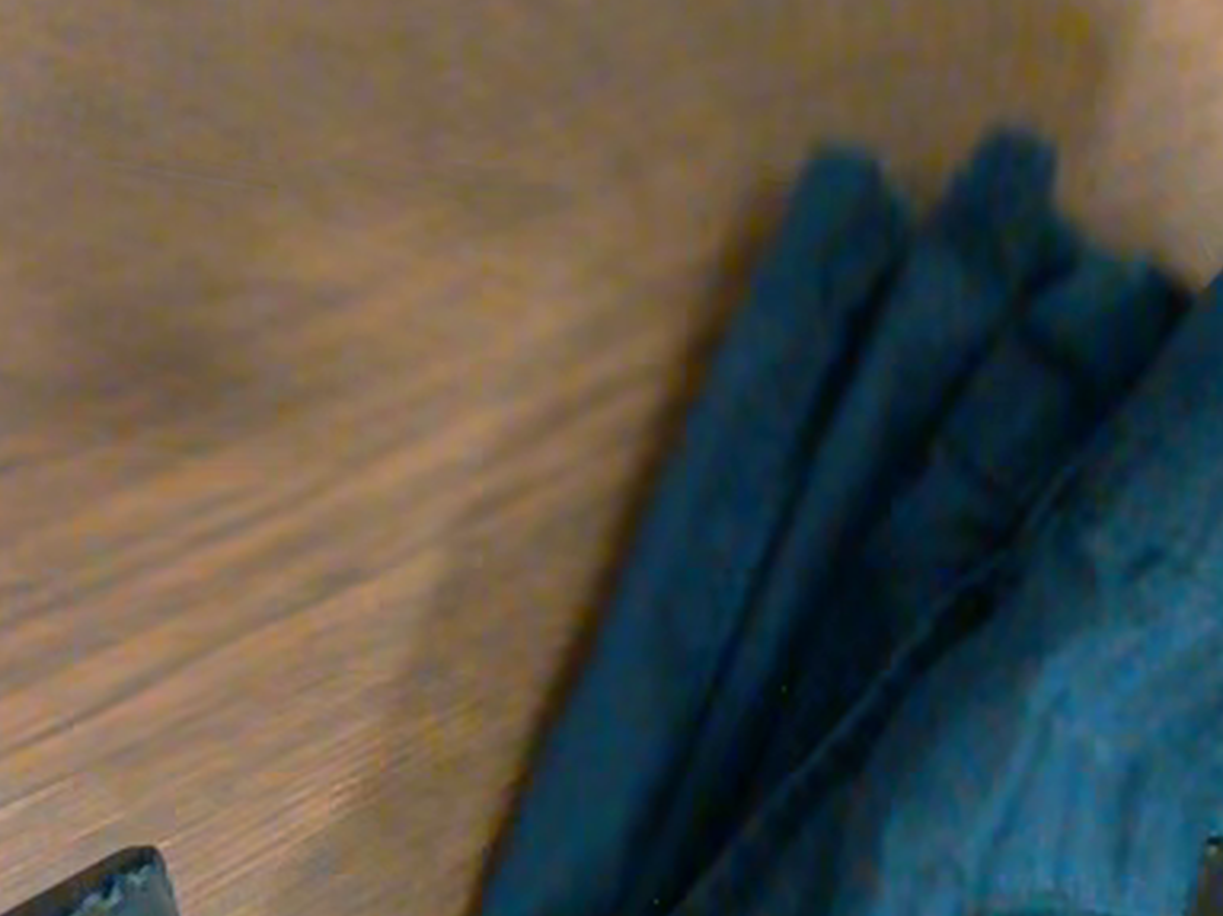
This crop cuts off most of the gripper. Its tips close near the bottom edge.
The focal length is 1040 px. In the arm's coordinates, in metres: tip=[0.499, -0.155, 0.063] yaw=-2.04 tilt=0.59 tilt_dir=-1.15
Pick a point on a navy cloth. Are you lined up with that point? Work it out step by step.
Navy cloth: pixel (1080, 598)
Where the gripper would land: (501, 740)
Offset right in the picture ≈ 0.096 m
Offset up in the picture ≈ 0.022 m
Picture right, in the arm's axes = (cos(yaw), sin(yaw)) = (cos(-2.04), sin(-2.04)) = (-0.452, -0.892)
Picture up, in the arm's axes = (-sin(yaw), cos(yaw)) = (0.892, -0.452)
Move = offset right × picture right + offset up × picture up = 0.096 × (-0.452, -0.892) + 0.022 × (0.892, -0.452) = (-0.024, -0.096) m
Target = tip + move = (0.499, -0.155) + (-0.024, -0.096) = (0.475, -0.251) m
Distance to move = √((-0.024)² + (-0.096)²) = 0.099 m
Lined up (within 0.02 m)? 0.099 ≥ 0.02, so no
